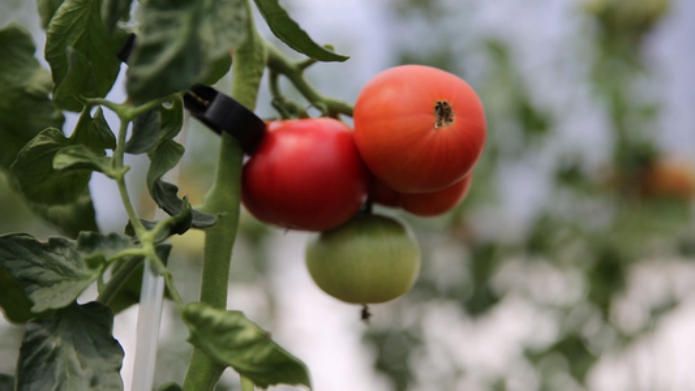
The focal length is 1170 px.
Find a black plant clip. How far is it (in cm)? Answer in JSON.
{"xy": [217, 110], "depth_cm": 55.2}
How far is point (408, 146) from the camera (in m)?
0.594
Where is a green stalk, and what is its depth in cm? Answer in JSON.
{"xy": [304, 84], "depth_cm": 64.0}
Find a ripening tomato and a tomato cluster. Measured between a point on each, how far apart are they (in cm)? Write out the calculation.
Ripening tomato: at (419, 128), depth ≈ 59.3 cm
Tomato cluster: at (372, 167), depth ≈ 61.2 cm
Offset across the image ≈ 3.0 cm
Depth offset = 61.2 − 59.3 = 1.9 cm
Straight-line distance = √(offset across the image² + depth offset²) = √(3.0² + 1.9²) = 3.6 cm
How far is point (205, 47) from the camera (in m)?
0.411
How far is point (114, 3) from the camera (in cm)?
45.3
